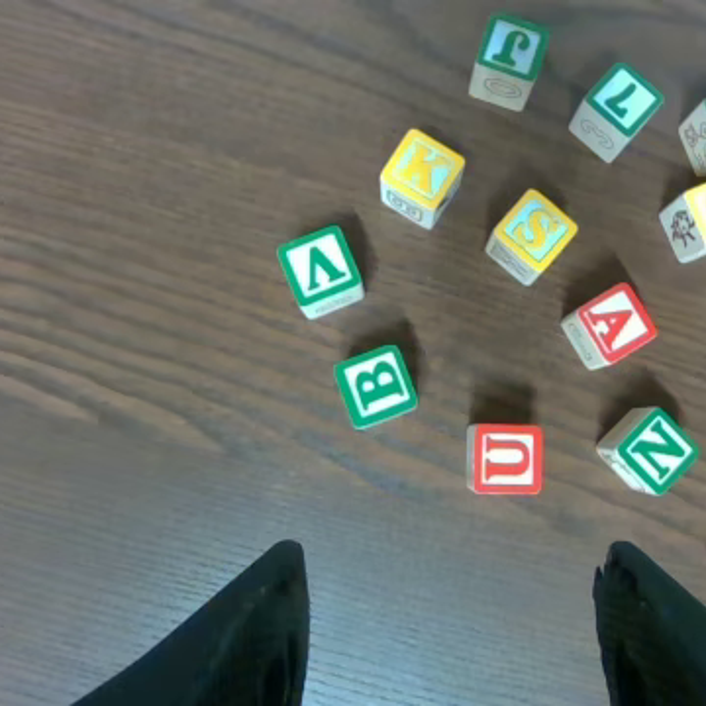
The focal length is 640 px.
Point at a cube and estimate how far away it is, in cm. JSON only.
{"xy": [424, 167], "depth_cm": 29.5}
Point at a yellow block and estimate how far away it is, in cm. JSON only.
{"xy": [536, 228], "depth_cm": 29.5}
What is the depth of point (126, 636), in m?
0.287
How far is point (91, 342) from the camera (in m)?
0.302
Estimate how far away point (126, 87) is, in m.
0.319
